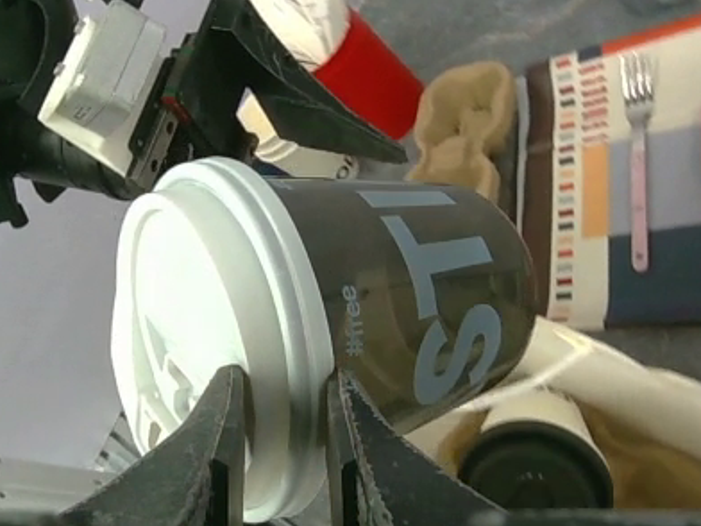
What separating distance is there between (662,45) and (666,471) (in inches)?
15.79

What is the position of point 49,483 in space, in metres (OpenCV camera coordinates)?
(-0.243, 0.178, 0.542)

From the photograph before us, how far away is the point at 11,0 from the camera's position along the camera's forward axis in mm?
315

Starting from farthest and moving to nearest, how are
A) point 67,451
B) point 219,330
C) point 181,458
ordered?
point 67,451, point 219,330, point 181,458

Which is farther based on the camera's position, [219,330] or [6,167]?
[6,167]

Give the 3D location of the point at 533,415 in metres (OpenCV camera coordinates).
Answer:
(0.107, 0.090, 0.416)

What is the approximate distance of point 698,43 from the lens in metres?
0.658

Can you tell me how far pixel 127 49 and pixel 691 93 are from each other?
54.8 centimetres

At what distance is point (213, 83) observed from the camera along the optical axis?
34.0 cm

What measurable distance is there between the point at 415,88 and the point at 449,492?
79.9 cm

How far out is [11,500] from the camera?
0.509 meters

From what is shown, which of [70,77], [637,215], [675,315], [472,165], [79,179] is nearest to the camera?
[70,77]

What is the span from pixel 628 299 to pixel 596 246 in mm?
62

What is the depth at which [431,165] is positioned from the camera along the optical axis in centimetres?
72.6

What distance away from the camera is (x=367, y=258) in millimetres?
158

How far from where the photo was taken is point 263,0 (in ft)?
2.533

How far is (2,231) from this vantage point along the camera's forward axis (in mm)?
790

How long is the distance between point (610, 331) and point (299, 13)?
1.532 feet

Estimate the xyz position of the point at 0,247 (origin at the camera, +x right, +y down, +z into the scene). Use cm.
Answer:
(-41.0, -1.8, 79.2)

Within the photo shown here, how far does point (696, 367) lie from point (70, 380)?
28.27 inches

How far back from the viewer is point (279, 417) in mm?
141

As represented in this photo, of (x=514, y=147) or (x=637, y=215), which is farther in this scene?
(x=514, y=147)

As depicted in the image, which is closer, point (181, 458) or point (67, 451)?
point (181, 458)
